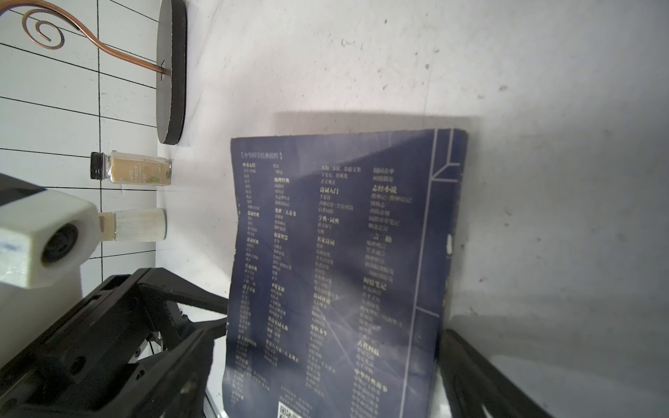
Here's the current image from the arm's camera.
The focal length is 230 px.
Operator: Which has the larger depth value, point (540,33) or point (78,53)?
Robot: Point (78,53)
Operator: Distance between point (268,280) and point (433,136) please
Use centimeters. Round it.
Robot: ~11 cm
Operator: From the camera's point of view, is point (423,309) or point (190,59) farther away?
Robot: Point (190,59)
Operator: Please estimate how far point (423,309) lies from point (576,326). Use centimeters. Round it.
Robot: ~4 cm
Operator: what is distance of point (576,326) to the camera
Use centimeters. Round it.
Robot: ~7 cm
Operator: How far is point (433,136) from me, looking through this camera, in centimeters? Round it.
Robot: ~9 cm
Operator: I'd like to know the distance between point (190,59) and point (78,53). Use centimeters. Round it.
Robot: ~33 cm
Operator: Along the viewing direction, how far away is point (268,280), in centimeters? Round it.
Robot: ~14 cm
